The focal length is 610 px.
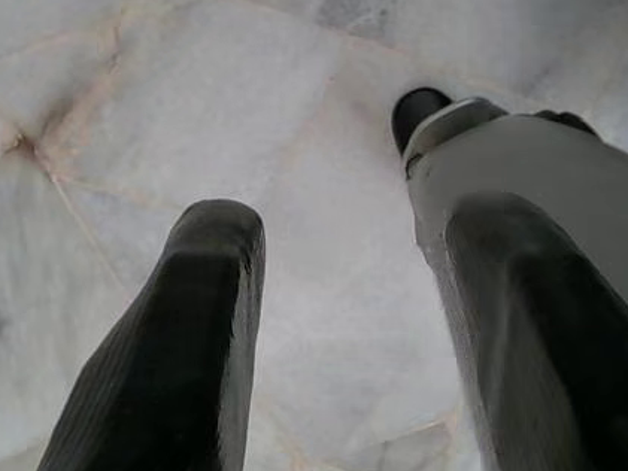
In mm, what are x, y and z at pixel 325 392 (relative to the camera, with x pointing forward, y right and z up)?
(699, 14, -178)

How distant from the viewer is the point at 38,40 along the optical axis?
625 mm

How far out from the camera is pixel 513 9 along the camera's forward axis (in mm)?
574

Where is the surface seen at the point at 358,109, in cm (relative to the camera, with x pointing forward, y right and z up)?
(61.3, 4.6, 12.9)

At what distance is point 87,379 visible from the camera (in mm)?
75

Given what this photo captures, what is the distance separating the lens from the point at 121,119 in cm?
63.9

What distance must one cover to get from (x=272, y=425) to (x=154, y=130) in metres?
0.362

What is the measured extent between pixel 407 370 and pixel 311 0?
1.343 feet

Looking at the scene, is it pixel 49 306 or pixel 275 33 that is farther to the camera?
pixel 49 306

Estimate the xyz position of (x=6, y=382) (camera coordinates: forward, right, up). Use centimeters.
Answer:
(74.9, -37.4, -17.8)

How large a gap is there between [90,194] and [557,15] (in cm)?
52.2

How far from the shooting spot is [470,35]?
58.3cm

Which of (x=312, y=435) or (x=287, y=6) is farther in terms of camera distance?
(x=312, y=435)

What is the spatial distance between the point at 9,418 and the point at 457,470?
0.545 metres

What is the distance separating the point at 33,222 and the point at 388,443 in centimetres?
47.5

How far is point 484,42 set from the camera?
584 millimetres

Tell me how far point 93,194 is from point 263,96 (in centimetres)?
22.0

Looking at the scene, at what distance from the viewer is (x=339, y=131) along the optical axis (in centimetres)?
62.1

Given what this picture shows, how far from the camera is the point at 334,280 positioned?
66.2 cm

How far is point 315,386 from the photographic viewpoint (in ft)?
2.291

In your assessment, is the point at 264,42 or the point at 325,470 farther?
the point at 325,470
